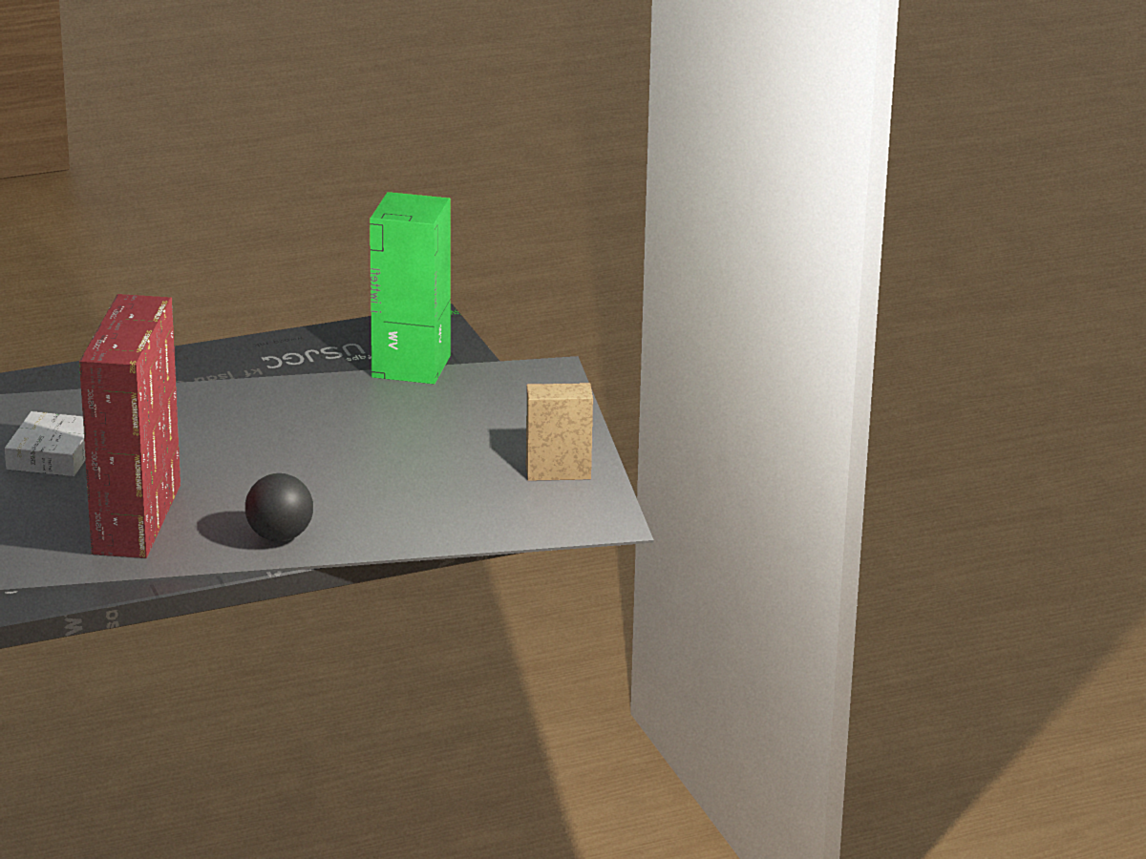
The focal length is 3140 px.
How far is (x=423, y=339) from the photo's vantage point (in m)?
3.35

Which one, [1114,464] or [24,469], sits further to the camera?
[1114,464]

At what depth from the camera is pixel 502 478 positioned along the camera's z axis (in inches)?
125.47

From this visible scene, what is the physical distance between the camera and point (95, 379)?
2946 mm

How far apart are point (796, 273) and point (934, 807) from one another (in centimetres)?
82.7

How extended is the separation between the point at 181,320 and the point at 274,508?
6.338 ft

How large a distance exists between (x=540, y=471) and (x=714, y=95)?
484 mm

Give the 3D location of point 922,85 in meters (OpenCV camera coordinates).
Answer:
(0.650, -0.641, 5.854)

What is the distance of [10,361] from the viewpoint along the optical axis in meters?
4.78

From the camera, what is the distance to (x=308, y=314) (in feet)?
16.20

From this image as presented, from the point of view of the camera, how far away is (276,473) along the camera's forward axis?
305.1 centimetres

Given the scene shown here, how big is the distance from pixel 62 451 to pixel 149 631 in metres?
0.95

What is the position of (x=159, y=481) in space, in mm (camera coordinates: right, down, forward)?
(-404, 51, 3063)

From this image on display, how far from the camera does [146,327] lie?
118.24 inches

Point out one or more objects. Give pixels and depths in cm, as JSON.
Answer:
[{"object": "box", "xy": [559, 431], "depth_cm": 315.9}]

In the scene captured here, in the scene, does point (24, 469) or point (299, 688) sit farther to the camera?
point (299, 688)

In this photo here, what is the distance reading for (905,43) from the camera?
6.05 m

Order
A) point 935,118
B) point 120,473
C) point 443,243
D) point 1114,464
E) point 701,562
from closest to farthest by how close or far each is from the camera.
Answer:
point 120,473 < point 443,243 < point 701,562 < point 1114,464 < point 935,118
